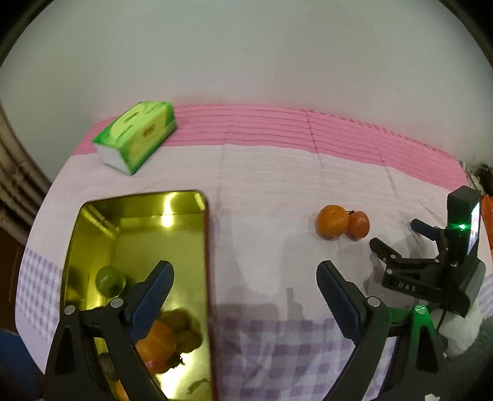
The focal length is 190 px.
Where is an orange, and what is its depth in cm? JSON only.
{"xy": [332, 220], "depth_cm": 20.0}
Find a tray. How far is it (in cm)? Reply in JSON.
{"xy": [129, 233], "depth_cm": 21.0}
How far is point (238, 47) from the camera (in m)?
0.27
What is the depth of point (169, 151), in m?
0.30
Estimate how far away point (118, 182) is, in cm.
25.8
